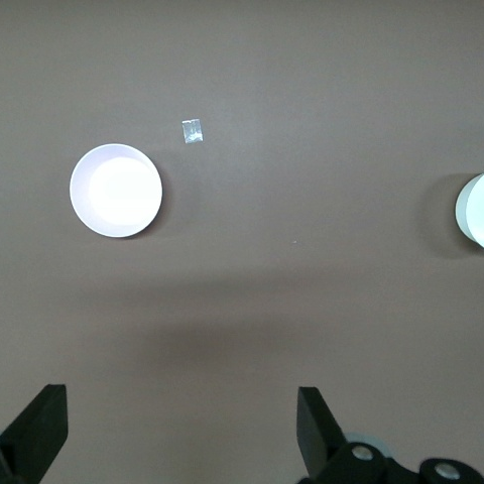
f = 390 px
Turning the photo upside down by flipping it top to bottom, on which side would the plain white round plastic bowl at (115, 186) appear, right or left? Format: JSON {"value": "left"}
If the image is split into two equal columns numbered 0 and 1 from the left, which holds the plain white round plastic bowl at (115, 186), column 1 or column 0? Format: JSON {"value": "column 0"}
